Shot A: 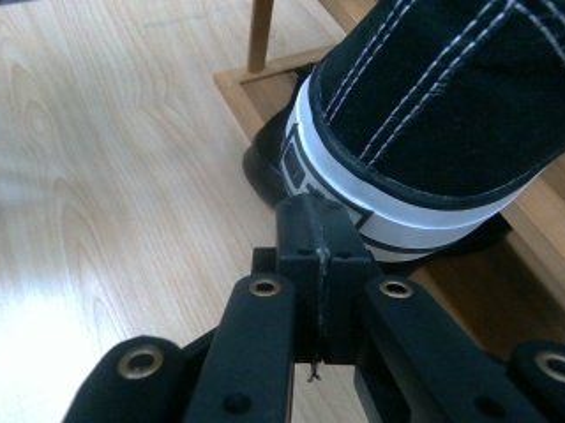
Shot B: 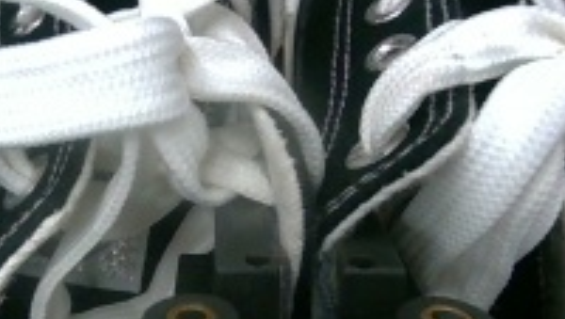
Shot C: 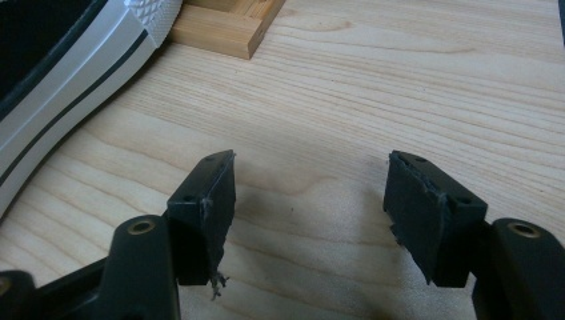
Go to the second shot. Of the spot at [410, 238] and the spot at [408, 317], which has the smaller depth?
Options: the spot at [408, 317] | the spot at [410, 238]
the spot at [408, 317]
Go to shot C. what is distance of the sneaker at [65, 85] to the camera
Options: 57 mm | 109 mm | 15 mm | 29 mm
109 mm
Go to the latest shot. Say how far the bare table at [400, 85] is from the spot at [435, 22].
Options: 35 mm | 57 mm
57 mm
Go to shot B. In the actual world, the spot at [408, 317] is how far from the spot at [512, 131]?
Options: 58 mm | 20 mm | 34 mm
34 mm
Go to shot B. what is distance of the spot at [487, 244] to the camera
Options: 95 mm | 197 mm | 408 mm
95 mm
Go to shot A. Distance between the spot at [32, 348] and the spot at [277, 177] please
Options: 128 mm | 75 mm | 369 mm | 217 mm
217 mm
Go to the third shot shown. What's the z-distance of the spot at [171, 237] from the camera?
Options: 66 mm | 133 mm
66 mm
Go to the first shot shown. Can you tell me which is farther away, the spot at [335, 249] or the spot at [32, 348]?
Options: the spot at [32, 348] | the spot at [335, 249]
the spot at [32, 348]
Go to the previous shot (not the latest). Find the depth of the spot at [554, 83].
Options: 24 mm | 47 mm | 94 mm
94 mm
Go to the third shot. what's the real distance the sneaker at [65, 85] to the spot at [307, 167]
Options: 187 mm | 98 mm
98 mm
